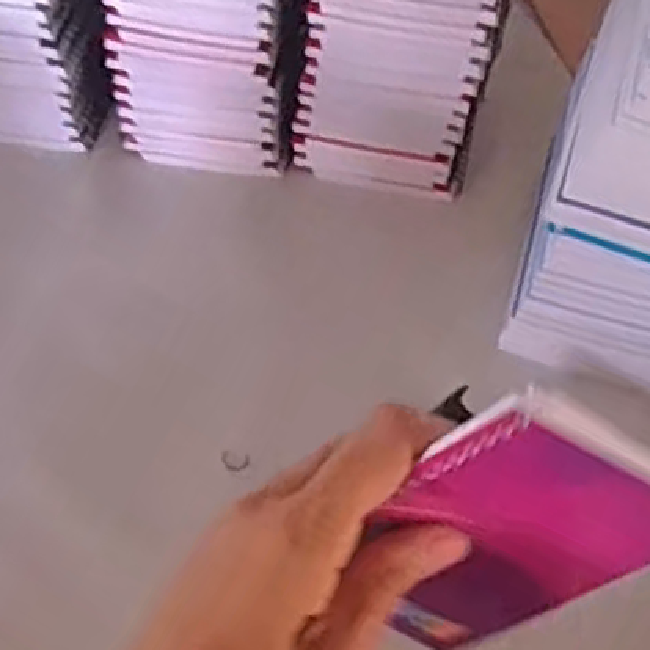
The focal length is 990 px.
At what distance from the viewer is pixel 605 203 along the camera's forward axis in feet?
1.374

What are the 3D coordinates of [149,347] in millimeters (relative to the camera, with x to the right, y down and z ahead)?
(-91, 12, 509)

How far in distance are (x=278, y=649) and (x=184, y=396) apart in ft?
0.821

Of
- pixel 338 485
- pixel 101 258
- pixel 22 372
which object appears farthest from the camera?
pixel 101 258

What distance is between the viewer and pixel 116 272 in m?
0.531

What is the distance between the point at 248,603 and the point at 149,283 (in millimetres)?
294

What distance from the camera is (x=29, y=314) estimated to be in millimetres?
501

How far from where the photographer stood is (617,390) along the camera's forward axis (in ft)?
1.635

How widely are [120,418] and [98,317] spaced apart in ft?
0.191

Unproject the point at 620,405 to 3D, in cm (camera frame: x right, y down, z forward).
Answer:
(14.7, 4.0, 49.4)

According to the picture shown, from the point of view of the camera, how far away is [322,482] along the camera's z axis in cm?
27.4

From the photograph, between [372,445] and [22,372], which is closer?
[372,445]

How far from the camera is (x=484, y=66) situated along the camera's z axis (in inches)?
19.23

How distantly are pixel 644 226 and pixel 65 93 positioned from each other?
0.305 m

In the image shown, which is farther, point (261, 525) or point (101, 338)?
point (101, 338)

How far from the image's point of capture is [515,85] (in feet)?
1.898

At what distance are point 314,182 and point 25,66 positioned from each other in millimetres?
168

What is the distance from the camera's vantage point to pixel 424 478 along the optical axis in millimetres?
277

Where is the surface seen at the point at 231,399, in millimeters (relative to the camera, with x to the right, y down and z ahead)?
(-48, 39, 508)

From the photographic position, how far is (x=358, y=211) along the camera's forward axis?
56.3 cm

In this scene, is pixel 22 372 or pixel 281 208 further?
pixel 281 208

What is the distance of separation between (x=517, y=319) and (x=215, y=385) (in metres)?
0.156

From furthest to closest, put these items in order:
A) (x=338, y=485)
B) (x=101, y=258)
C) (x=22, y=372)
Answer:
(x=101, y=258) → (x=22, y=372) → (x=338, y=485)
